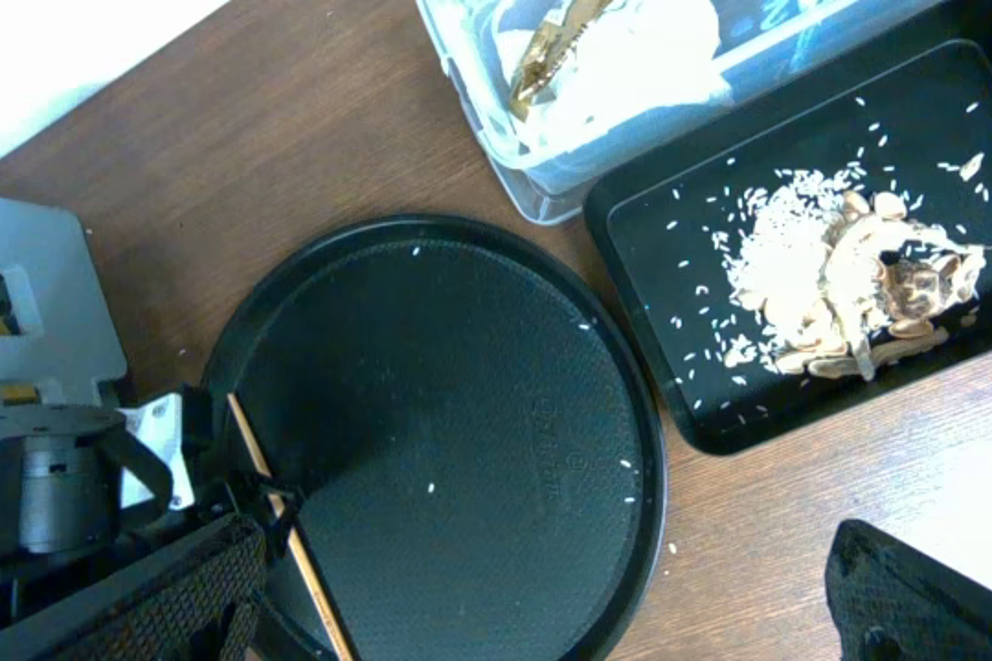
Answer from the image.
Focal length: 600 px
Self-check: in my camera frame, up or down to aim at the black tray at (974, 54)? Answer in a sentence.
In this camera frame, the fingers aim at the black tray at (974, 54) once they move up.

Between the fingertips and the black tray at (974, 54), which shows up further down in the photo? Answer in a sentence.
The fingertips are further down in the photo.

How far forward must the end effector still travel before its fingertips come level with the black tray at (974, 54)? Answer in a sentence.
Depth-wise, along the approach, the black tray at (974, 54) lies in front of the fingers by 33.0 centimetres.

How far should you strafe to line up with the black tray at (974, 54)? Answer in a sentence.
The left/right displacement of the black tray at (974, 54) relative to the tool tip is 26.3 centimetres to the right.

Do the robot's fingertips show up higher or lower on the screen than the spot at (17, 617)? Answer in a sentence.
In the picture, the robot's fingertips appear higher than the spot at (17, 617).

